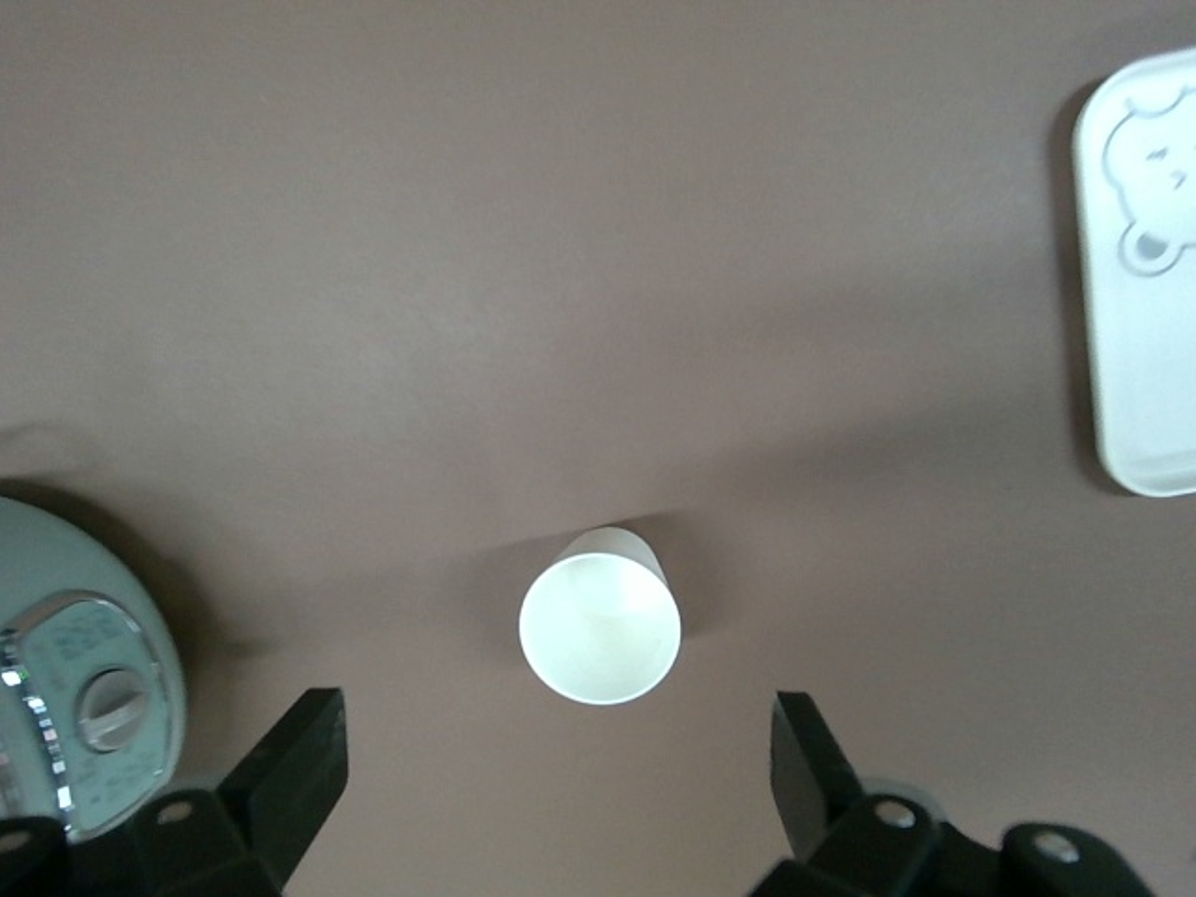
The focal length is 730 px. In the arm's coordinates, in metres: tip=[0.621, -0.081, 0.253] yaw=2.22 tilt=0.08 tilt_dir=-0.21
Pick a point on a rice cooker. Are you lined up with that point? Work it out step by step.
Rice cooker: at (85, 699)
Spot straight below the gripper: (614, 500)
Offset right in the picture ≈ -0.257 m
Offset up in the picture ≈ -0.080 m
Picture right, in the arm's axes = (cos(yaw), sin(yaw)) = (cos(2.22), sin(2.22)) = (-0.605, 0.797)
Picture up, in the arm's axes = (-sin(yaw), cos(yaw)) = (-0.797, -0.605)
Move = offset right × picture right + offset up × picture up = -0.257 × (-0.605, 0.797) + (-0.080) × (-0.797, -0.605) = (0.219, -0.156) m
Goal = tip + move = (0.621, -0.081) + (0.219, -0.156) = (0.840, -0.237) m
Length of the move = √(0.219² + (-0.156)²) = 0.269 m
Lined up (within 0.02 m)? 0.269 ≥ 0.02, so no
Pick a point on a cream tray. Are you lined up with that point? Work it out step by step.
Cream tray: at (1140, 279)
Spot straight below the gripper: (614, 500)
Offset right in the picture ≈ 0.277 m
Offset up in the picture ≈ 0.116 m
Picture right, in the arm's axes = (cos(yaw), sin(yaw)) = (cos(2.22), sin(2.22)) = (-0.605, 0.797)
Picture up, in the arm's axes = (-sin(yaw), cos(yaw)) = (-0.797, -0.605)
Move = offset right × picture right + offset up × picture up = 0.277 × (-0.605, 0.797) + 0.116 × (-0.797, -0.605) = (-0.260, 0.151) m
Goal = tip + move = (0.621, -0.081) + (-0.260, 0.151) = (0.361, 0.070) m
Length of the move = √((-0.260)² + 0.151²) = 0.301 m
Lined up (within 0.02 m)? 0.301 ≥ 0.02, so no
